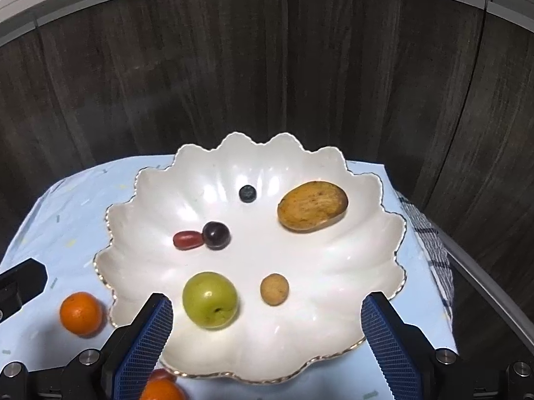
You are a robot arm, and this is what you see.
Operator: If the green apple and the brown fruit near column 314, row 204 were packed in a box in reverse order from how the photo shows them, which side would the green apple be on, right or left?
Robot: right
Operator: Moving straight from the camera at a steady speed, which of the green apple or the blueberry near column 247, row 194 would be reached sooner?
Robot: the green apple
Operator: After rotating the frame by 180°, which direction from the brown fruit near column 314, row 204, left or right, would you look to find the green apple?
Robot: right
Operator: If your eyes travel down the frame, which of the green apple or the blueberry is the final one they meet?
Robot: the green apple
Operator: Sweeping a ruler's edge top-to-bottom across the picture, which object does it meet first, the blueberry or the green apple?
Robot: the blueberry
